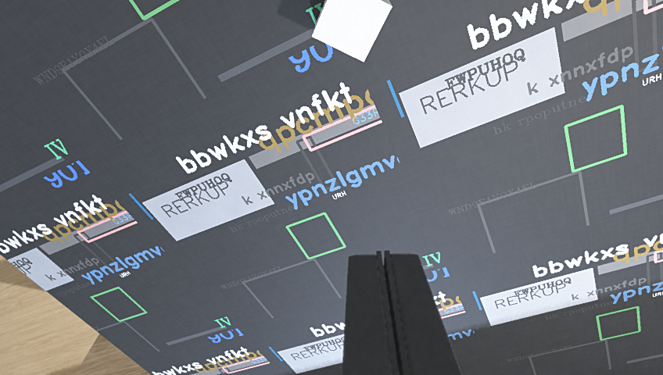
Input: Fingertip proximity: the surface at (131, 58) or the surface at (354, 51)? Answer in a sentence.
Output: From the fingertips, the nearer of the surface at (131, 58) and the surface at (354, 51) is the surface at (354, 51).
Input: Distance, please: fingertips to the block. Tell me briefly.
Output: Measured from the fingertips, the block is 26.4 cm away.
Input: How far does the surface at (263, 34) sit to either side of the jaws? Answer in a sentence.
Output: The lateral offset of the surface at (263, 34) from the gripper fingertips is 7.8 cm to the left.
